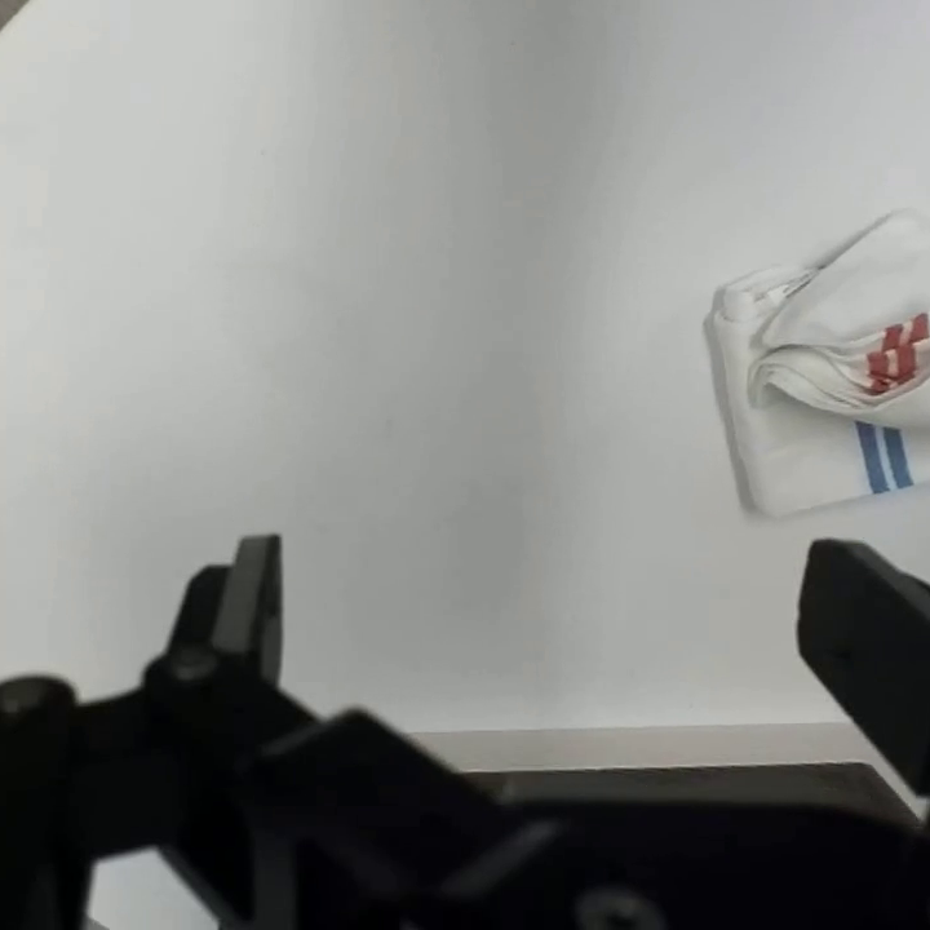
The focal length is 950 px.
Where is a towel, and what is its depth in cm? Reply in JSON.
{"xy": [894, 382], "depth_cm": 55.2}
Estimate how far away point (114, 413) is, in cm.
64.5
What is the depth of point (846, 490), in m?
0.64
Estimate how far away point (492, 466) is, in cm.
66.4
